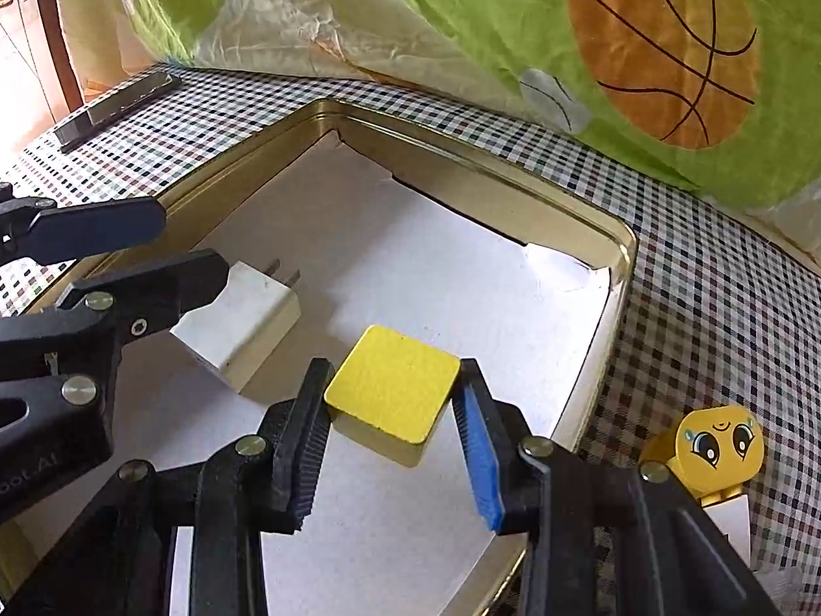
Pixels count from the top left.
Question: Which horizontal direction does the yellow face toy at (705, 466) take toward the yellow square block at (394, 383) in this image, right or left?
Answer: left

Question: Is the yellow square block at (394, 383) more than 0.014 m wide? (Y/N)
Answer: Y

